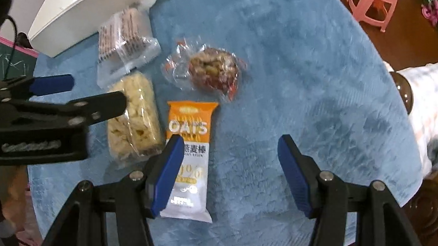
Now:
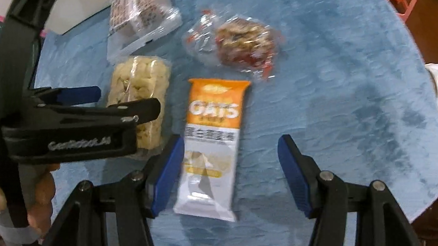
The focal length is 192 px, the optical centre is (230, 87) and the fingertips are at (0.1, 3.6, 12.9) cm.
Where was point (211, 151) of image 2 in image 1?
[187, 162]
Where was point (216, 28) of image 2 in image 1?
[189, 57]
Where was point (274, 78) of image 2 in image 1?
[239, 99]
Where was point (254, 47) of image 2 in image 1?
[220, 73]
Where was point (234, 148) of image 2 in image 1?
[205, 159]
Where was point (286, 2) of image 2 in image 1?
[252, 28]
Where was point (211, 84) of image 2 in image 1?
[185, 105]
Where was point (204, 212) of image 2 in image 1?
[185, 214]
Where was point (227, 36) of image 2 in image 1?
[198, 64]
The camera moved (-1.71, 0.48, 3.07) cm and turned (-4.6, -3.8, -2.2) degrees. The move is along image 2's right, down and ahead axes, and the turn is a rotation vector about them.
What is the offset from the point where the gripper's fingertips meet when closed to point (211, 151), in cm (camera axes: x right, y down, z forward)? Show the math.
Match in image 1: (187, 162)
Lens distortion: too large to triangulate
Depth by eye ~ 15.1 cm
Right of the camera ~ -1.5 cm
Down from the camera ~ 5.3 cm
Offset = (right, down, depth) - fingertips = (-1.5, 5.3, 15.1) - (0.1, 3.6, 12.9) = (-1.6, 1.7, 2.2) cm
Between the fingers? no
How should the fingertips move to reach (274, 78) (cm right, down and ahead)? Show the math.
Match in image 1: (239, 99)
Lens distortion: too large to triangulate
Depth by eye ~ 17.5 cm
Right of the camera = (x - centre x) * depth / focal length = (274 - 230) * 17.5 / 192 = 4.0 cm
Down from the camera = (y - centre y) * depth / focal length = (78 - 87) * 17.5 / 192 = -0.8 cm
Offset = (right, down, depth) - fingertips = (4.0, -0.8, 17.5) - (0.1, 3.6, 12.9) = (3.9, -4.4, 4.6) cm
Between the fingers? no
